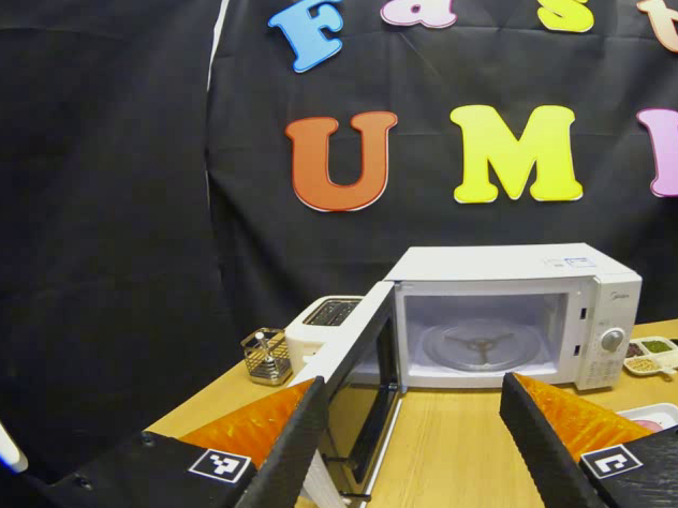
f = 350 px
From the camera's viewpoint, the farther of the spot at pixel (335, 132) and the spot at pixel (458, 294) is the spot at pixel (335, 132).
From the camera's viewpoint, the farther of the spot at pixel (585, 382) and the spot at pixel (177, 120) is the spot at pixel (177, 120).
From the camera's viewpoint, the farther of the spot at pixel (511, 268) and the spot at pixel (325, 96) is the spot at pixel (325, 96).
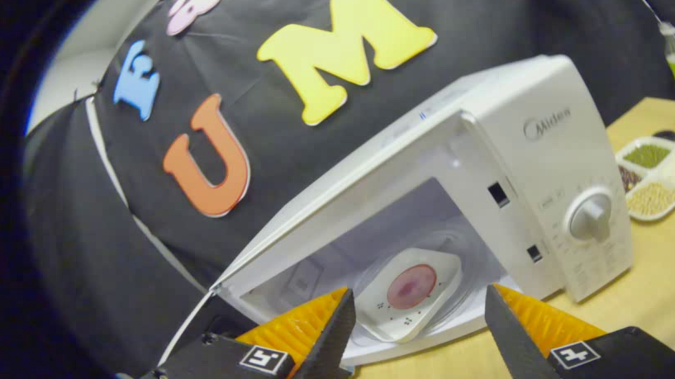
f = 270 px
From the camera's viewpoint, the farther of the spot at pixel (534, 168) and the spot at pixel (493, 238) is the spot at pixel (493, 238).
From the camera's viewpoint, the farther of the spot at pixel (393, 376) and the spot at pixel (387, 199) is the spot at pixel (393, 376).
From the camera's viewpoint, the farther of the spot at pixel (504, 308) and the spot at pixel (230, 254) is the spot at pixel (230, 254).
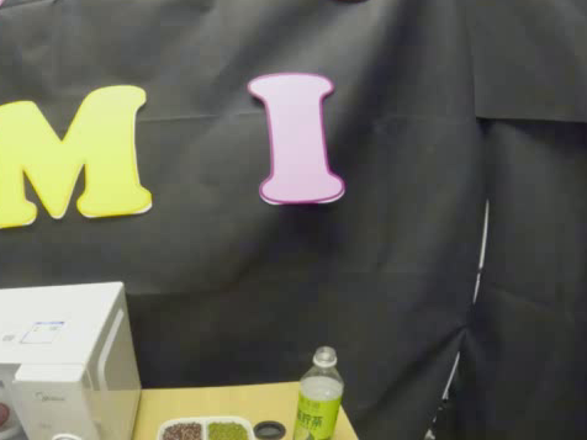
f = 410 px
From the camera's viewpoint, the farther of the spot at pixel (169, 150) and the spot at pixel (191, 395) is the spot at pixel (169, 150).
